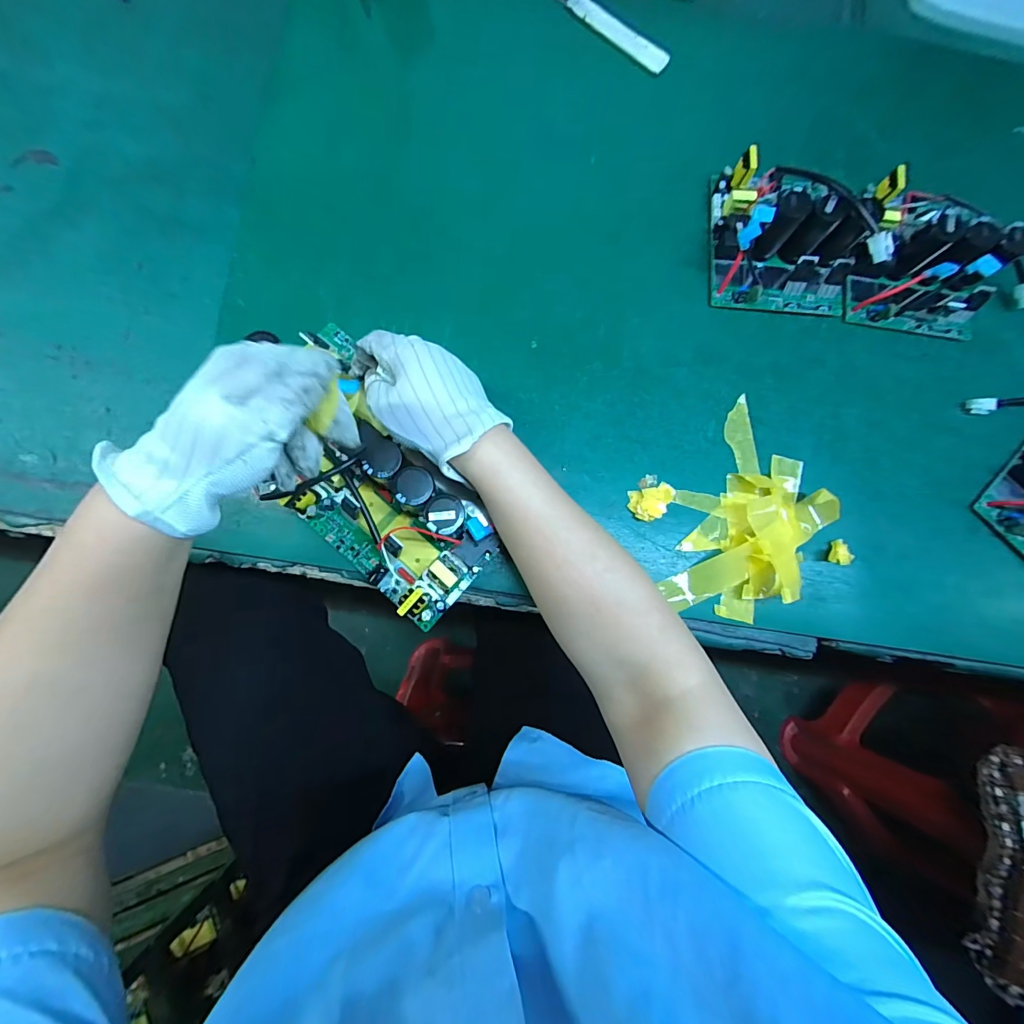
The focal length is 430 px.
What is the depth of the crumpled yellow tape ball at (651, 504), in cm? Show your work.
Edges: (628, 501), (673, 501)
Physical span ≈ 3.8 cm
Span in pixels = 673 - 628 = 45 px
Distance = focal length × physical span / span in pixels = 430 × 3.8 / 45 = 36.3 cm
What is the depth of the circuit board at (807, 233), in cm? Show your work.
Edges: (709, 232), (892, 233)
Physical span ≈ 16.1 cm
Span in pixels = √((892 - 709)² + (233 - 232)²) = 183 px
Distance = focal length × physical span / span in pixels = 430 × 16.1 / 183 = 37.8 cm
